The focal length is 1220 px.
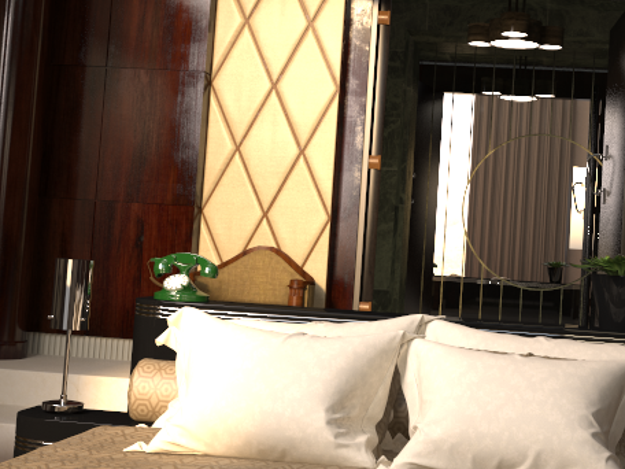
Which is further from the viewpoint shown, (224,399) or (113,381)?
(113,381)

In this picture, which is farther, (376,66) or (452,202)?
(452,202)

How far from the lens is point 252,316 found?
326cm

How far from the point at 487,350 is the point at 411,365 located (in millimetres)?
217

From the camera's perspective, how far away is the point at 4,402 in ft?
16.2

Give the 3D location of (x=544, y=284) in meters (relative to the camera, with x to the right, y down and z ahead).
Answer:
(1.38, 0.30, 7.19)

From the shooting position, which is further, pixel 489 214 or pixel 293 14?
pixel 489 214

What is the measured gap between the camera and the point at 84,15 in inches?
221

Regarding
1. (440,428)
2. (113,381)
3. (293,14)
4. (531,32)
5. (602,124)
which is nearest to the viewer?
(440,428)

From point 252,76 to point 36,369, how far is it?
1.61 m

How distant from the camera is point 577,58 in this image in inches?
283

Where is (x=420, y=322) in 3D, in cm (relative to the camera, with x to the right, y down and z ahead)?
(27, 22, 304)

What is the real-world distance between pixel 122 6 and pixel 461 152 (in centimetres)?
252

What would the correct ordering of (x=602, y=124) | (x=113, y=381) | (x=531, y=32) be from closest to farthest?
1. (x=113, y=381)
2. (x=531, y=32)
3. (x=602, y=124)

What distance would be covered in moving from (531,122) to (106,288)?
294 cm

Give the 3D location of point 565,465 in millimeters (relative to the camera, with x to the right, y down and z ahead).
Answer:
(491, 448, 2353)

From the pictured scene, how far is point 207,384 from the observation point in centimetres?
253

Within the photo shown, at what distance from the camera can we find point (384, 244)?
7046 millimetres

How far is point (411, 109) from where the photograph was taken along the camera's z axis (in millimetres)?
7230

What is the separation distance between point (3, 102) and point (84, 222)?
0.67m

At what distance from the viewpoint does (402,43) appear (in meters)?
7.05

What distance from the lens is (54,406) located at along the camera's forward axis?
3167mm

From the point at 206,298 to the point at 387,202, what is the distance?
3749 mm
